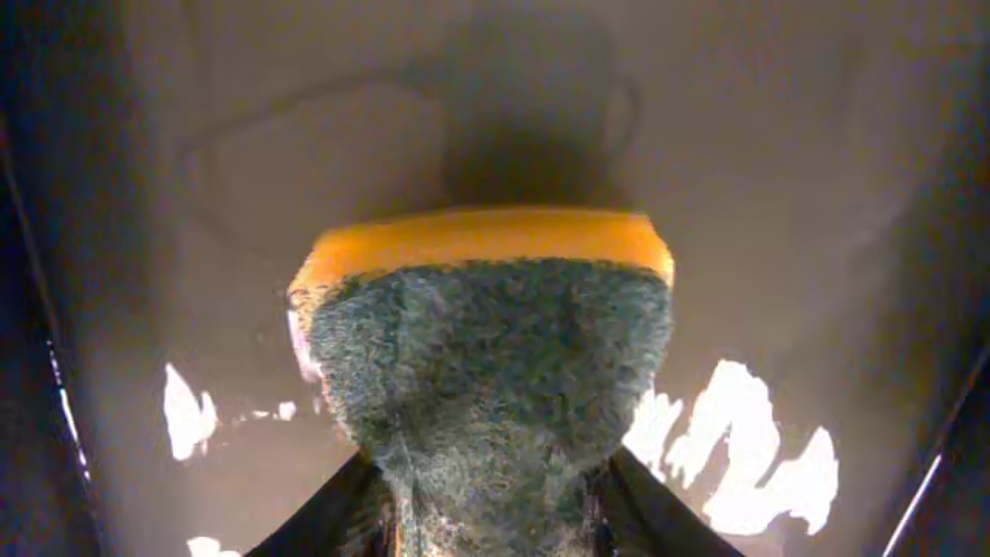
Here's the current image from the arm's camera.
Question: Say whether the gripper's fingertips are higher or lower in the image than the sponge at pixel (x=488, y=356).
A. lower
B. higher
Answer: A.

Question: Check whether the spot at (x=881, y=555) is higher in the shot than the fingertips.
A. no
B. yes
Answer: A.

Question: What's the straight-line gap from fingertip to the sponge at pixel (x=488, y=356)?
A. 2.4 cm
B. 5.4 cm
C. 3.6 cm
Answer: C.

